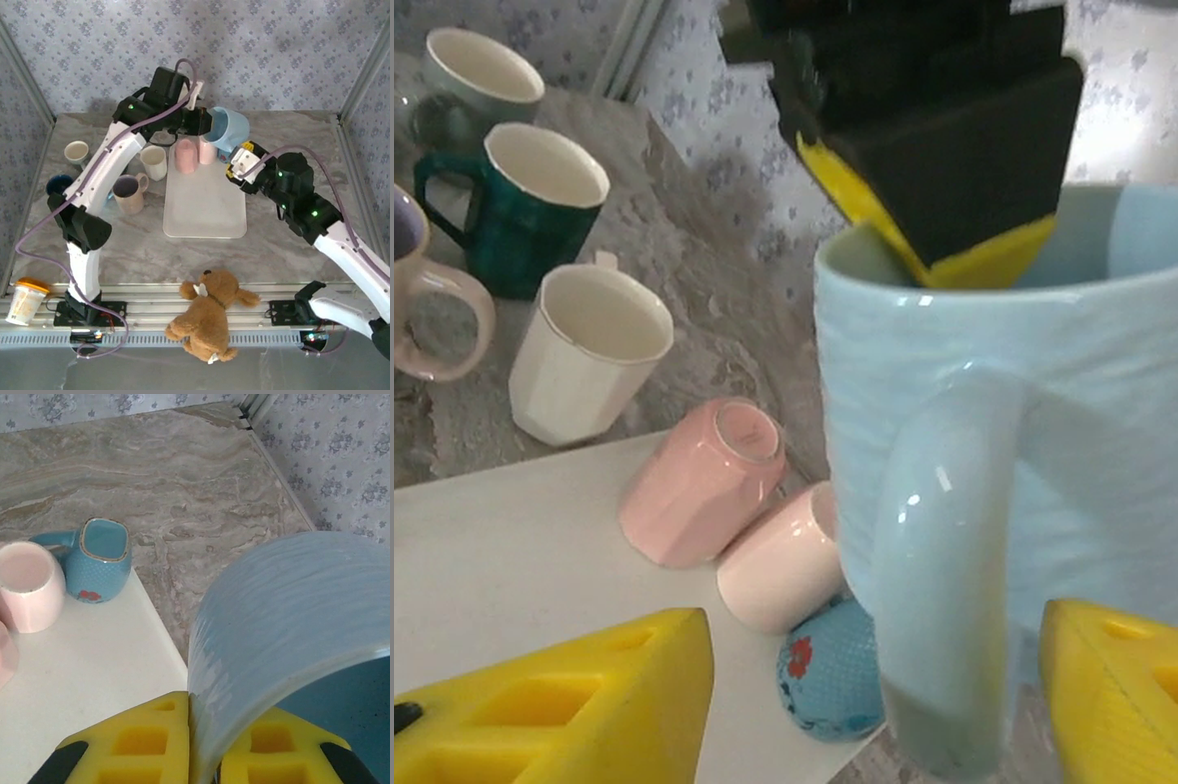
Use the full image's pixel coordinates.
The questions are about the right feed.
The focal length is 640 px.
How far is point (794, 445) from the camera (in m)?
0.59
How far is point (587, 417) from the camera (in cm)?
41.6
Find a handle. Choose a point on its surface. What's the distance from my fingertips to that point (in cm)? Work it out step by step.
Where the fingertips would meet: pixel (877, 634), depth ≈ 9.3 cm
Handle: pixel (941, 539), depth ≈ 8.3 cm
Ahead = object depth - fingertip depth = 8.3 - 9.3 = -1.0 cm
Right of the fingertips ≈ 0.8 cm
Down from the fingertips ≈ -1.6 cm
Straight-line distance = √(ahead² + right² + down²) = √((-1.0)² + 0.8² + (-1.6)²) = 2.0 cm
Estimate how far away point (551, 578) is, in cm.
38.5
